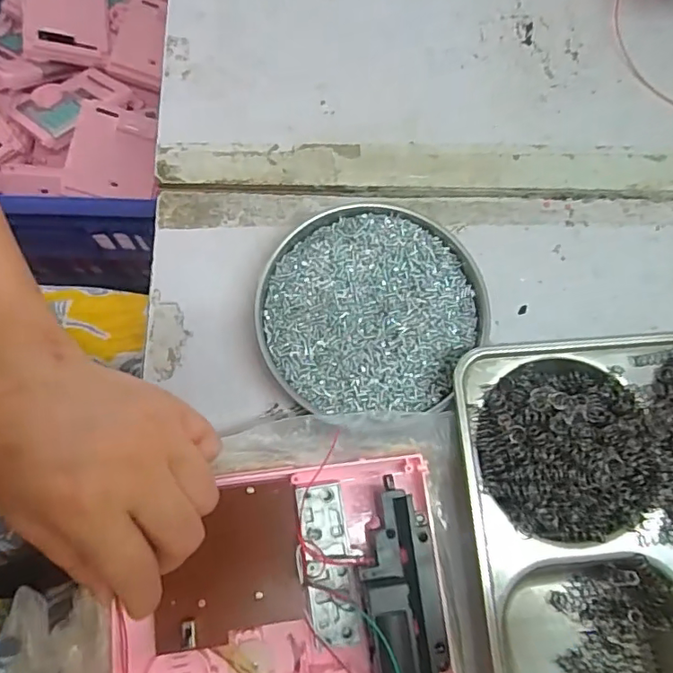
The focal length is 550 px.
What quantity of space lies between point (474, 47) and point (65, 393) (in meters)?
0.348

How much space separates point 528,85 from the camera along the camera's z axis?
382 millimetres

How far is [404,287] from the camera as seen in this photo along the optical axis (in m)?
0.330

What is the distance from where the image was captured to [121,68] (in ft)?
3.016

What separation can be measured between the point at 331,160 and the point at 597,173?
177mm

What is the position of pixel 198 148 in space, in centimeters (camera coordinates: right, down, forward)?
(-9.0, -12.3, 35.7)

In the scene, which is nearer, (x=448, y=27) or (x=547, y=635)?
(x=547, y=635)

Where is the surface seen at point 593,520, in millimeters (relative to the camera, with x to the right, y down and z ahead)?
(133, 95, 283)

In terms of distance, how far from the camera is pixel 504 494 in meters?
0.286

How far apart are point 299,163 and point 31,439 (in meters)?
0.228

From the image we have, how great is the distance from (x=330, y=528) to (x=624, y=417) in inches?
6.46

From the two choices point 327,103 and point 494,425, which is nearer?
point 494,425

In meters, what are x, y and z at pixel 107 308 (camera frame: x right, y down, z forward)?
(-0.172, -0.021, 0.410)

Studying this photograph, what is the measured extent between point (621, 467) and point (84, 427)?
0.257 m

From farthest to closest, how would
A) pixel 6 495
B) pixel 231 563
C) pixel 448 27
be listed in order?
pixel 448 27 → pixel 231 563 → pixel 6 495

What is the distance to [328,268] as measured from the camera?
0.327m

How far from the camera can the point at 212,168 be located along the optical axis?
353 millimetres

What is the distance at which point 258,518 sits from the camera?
0.926 ft

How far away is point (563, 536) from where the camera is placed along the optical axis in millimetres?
284

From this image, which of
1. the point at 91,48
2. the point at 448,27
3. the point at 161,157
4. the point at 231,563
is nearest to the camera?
the point at 231,563

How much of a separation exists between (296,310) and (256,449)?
85 mm

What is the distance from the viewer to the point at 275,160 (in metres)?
0.357

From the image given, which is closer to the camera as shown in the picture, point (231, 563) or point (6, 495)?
point (6, 495)
